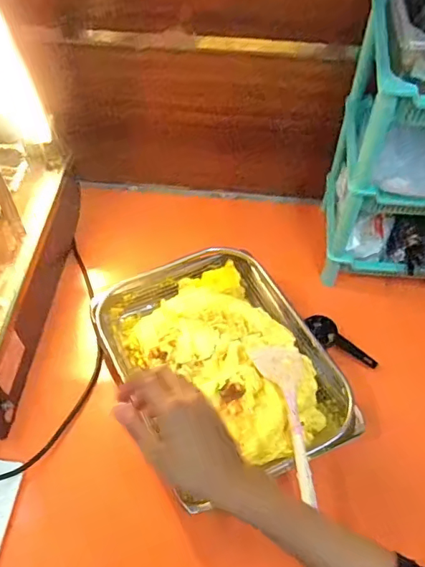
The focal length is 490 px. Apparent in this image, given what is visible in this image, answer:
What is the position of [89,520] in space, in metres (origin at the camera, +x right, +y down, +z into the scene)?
(-0.167, 0.323, 0.602)

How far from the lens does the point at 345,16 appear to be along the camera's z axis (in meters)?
0.77

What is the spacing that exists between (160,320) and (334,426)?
0.970 ft

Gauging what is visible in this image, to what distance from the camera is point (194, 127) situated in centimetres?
99.1

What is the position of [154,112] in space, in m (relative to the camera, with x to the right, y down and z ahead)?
(-0.107, -0.287, 0.984)

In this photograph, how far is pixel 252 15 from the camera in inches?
32.57

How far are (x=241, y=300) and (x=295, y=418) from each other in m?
0.24

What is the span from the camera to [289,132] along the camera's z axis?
936mm

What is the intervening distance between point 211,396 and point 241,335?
0.10 meters

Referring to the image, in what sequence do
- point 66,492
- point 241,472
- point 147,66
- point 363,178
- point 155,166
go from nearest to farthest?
point 241,472 → point 66,492 → point 363,178 → point 147,66 → point 155,166

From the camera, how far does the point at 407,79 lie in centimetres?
61.7

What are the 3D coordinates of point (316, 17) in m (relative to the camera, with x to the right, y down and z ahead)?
(0.141, -0.346, 0.790)

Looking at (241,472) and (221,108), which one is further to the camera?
(221,108)

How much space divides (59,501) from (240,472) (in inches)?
13.53

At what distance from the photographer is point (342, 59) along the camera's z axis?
31.99 inches

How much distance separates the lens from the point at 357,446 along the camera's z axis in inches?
27.59

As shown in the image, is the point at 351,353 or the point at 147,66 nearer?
the point at 351,353

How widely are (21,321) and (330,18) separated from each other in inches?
23.44

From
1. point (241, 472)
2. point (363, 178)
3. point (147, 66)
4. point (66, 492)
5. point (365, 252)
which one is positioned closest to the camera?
point (241, 472)

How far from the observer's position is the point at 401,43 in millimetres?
607

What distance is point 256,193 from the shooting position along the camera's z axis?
3.363ft

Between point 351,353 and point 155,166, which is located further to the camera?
point 155,166

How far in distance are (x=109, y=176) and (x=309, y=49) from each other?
42.3 centimetres
